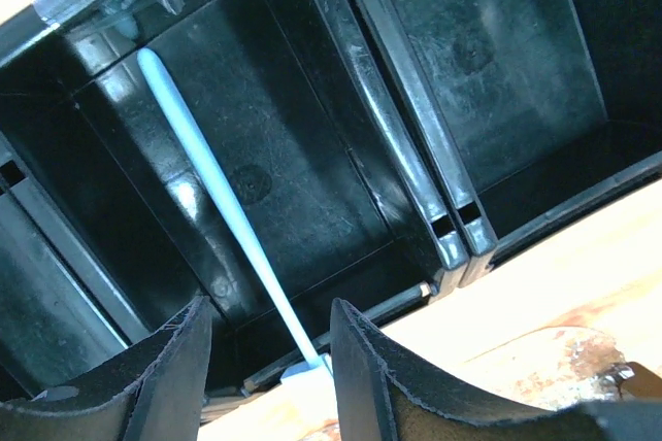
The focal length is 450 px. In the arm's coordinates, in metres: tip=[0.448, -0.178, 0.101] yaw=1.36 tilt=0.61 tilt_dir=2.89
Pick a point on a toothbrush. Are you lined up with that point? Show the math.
Toothbrush: at (158, 77)
Where the gripper would land if lowered vertically: (267, 263)
Error right in the image: about -0.047 m
Error up in the image: about 0.075 m
Image right, in the arm's axes = (cos(yaw), sin(yaw)) = (cos(1.36), sin(1.36)) = (0.209, 0.978)
Image up, in the arm's axes = (-sin(yaw), cos(yaw)) = (-0.978, 0.209)
Move = error right * image right + error up * image up = -0.047 * (0.209, 0.978) + 0.075 * (-0.978, 0.209) = (-0.083, -0.030) m
Goal = tip + move = (0.448, -0.178) + (-0.083, -0.030) = (0.365, -0.208) m
Length of the move = sqrt((-0.083)^2 + (-0.030)^2) = 0.088 m
Lined up (within 0.02 m)? 0.088 >= 0.02, so no
